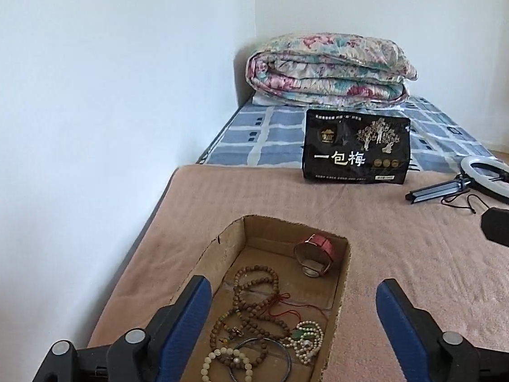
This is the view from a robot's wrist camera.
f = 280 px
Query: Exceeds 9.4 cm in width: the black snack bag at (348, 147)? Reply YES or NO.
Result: YES
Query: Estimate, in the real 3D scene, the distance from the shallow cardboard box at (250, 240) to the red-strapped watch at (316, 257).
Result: 10.8 cm
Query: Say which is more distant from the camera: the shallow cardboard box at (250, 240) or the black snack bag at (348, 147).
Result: the black snack bag
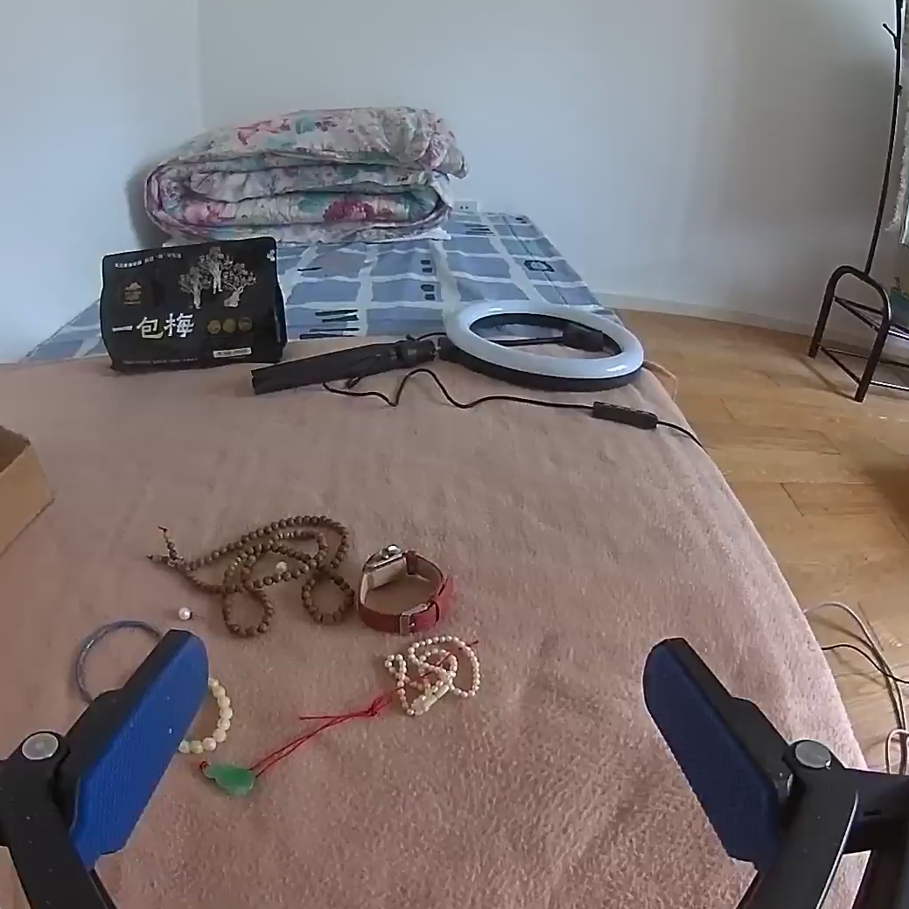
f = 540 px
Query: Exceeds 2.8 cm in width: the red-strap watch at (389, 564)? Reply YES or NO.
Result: YES
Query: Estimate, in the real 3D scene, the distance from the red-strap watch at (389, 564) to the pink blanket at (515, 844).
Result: 19.4 cm
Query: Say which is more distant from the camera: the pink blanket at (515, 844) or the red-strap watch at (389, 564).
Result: the red-strap watch
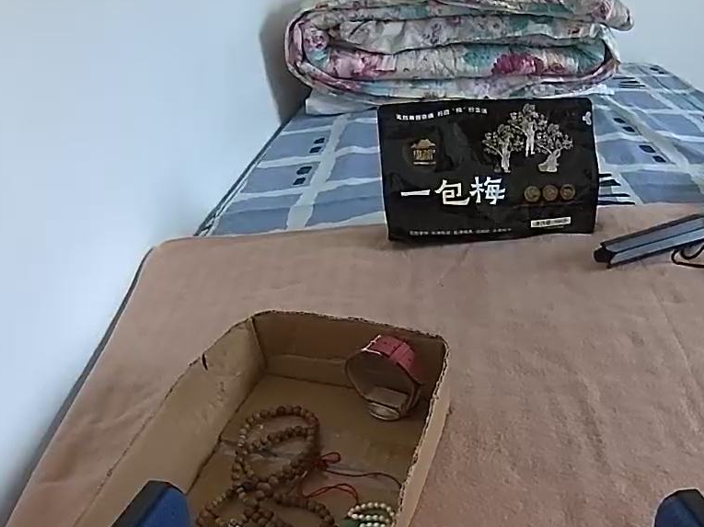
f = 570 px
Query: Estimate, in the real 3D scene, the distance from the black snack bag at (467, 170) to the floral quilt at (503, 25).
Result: 68.1 cm
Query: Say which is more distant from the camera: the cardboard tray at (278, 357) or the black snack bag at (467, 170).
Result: the black snack bag
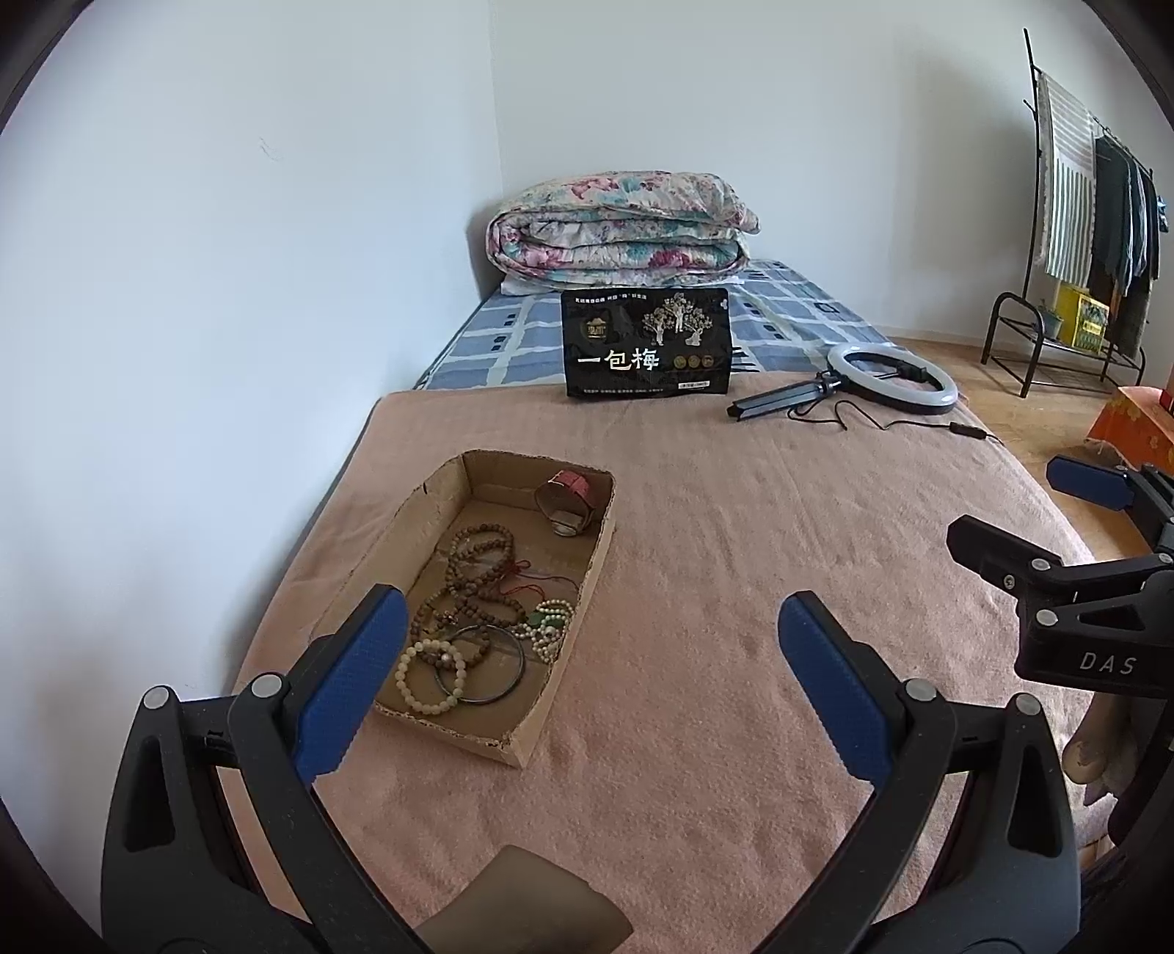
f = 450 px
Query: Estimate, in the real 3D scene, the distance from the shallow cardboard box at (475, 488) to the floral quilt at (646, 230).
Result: 94.1 cm
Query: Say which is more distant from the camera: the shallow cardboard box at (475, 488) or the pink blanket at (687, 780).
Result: the shallow cardboard box
